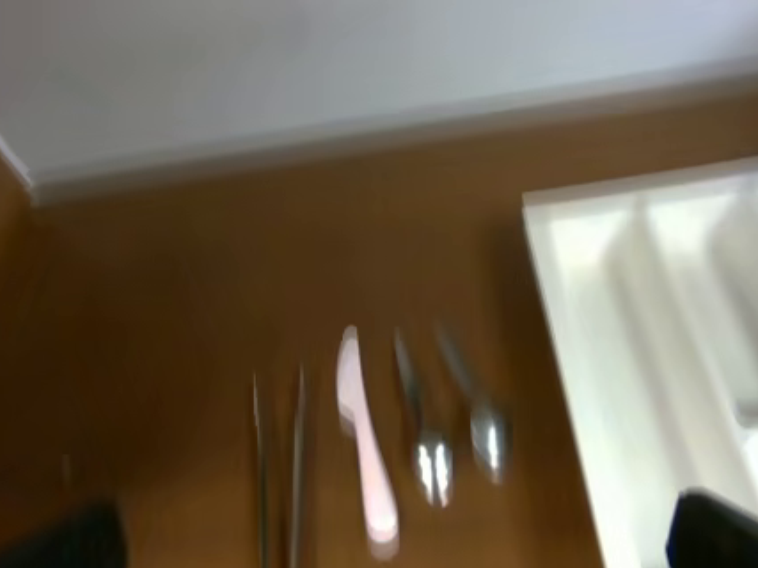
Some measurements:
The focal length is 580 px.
> Determine the left-right offset of the small spoon at (492, 432) from the fingertips. (in cm) Round it. Don't use digits.
seven centimetres right
> I want to know how far the small spoon at (492, 432) is from the camera. (in cm) Round it. Don't use digits.
forty-one centimetres
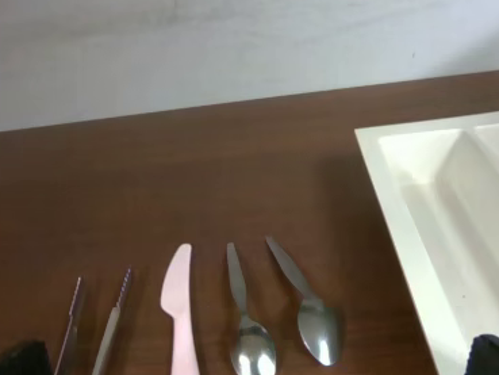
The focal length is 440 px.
> Determine the left-right offset of the utensil at (317, 317) from the fingertips. (in cm) Round it. Don't use digits.
four centimetres right
> I want to know how far the utensil at (317, 317) is from the camera. (in cm) Round it. Don't use digits.
twenty-eight centimetres
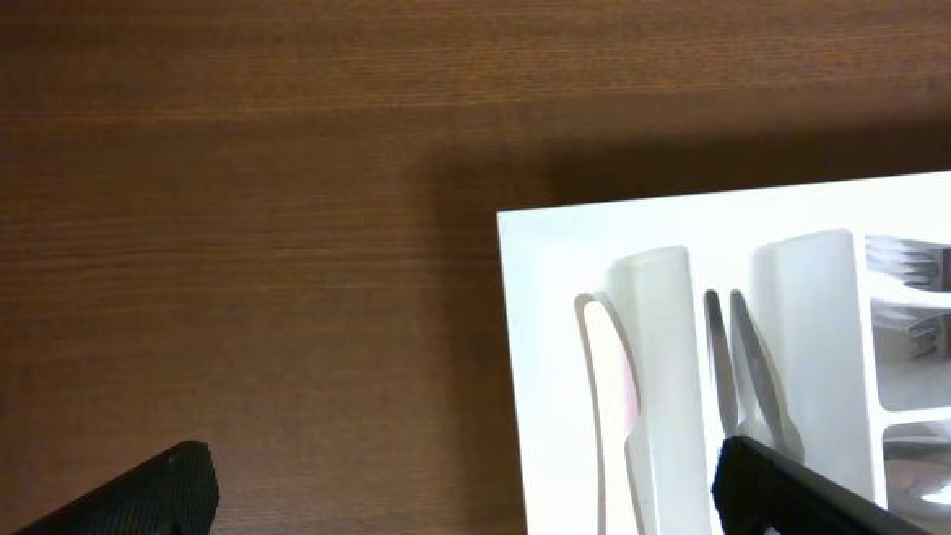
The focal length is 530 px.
> Determine the left-right offset of the utensil at (935, 467) from the fingertips. (in cm) Round it. Don't use digits.
twenty-six centimetres right
> I want to know how far the utensil at (935, 467) is from the camera. (in cm) Round it. Don't use digits.
twenty-nine centimetres
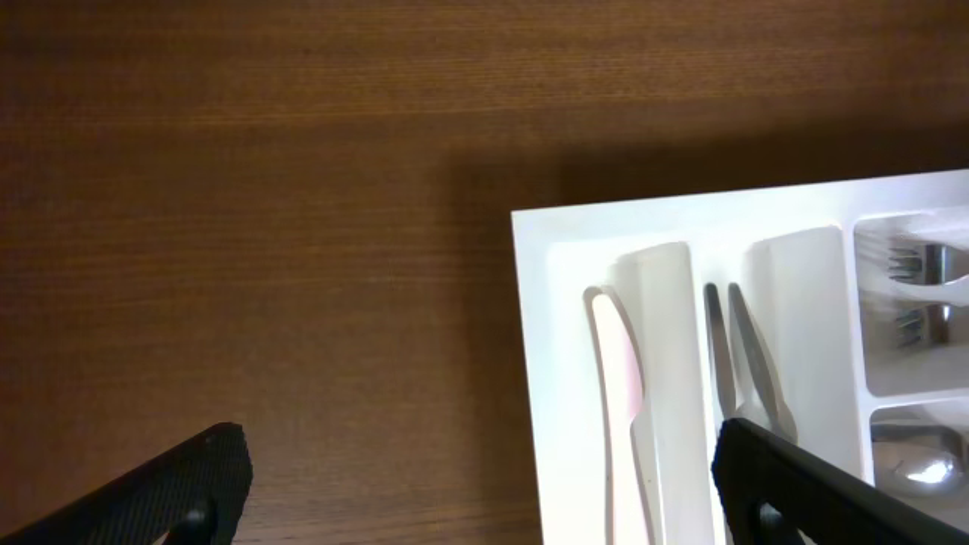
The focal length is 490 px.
> Determine the left-right offset of the utensil at (916, 447) from the fingertips. (in cm) Round it. Don't use digits.
twenty-six centimetres right
> I want to know how far the utensil at (916, 447) is from the camera. (in cm) Round it. Don't use digits.
twenty-nine centimetres
